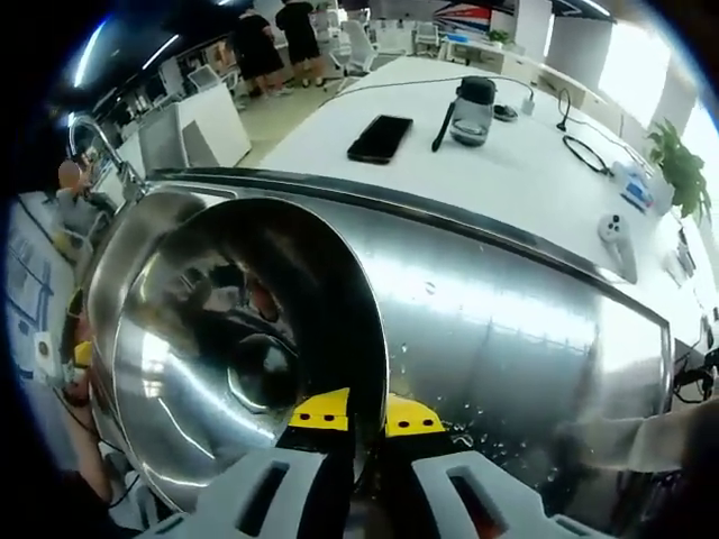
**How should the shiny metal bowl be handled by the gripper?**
It should be gripped firmly by the rim so that it does not slip.

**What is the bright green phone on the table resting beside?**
The phone is not bright green but dark, and it rests beside a clear bottle with a dark lid.

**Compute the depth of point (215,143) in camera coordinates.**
Looking through the camera, point (215,143) is about 51.7 inches away.

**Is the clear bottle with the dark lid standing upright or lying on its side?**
Standing upright

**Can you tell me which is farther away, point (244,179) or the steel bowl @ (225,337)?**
Of point (244,179) and the steel bowl @ (225,337), the one sitting further away is point (244,179).

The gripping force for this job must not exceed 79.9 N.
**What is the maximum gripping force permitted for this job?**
The maximum permitted gripping force is 79.9 N.

